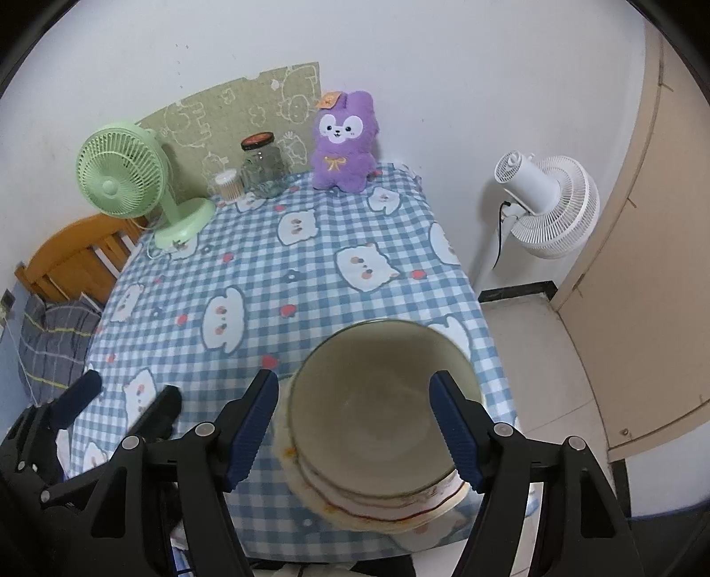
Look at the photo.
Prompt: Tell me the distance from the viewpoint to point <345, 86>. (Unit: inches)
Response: Approx. 17.7 inches

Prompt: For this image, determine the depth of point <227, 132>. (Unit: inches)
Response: Approx. 19.2 inches

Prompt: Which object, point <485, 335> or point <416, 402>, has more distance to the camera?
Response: Point <485, 335>

